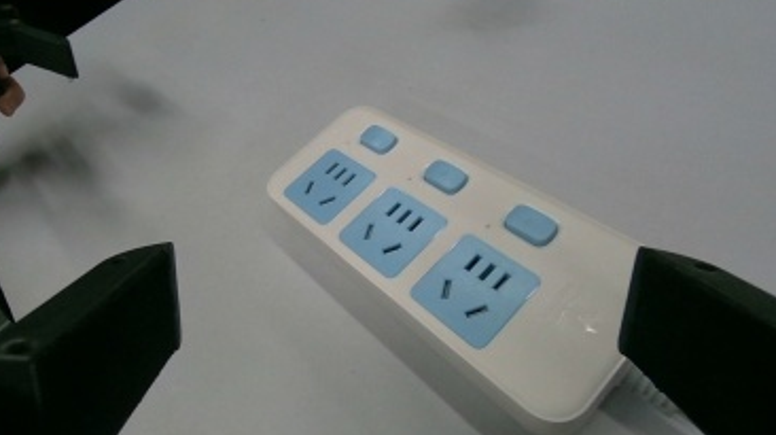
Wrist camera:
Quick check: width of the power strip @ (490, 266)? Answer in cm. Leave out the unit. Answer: 7.3
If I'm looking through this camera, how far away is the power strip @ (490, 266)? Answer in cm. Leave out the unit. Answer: 16.7
